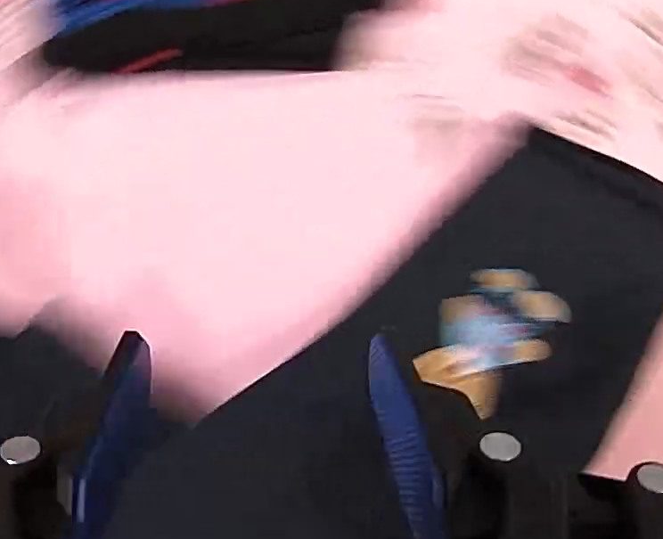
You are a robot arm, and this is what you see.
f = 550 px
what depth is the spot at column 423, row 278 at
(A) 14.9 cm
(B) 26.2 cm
(B)
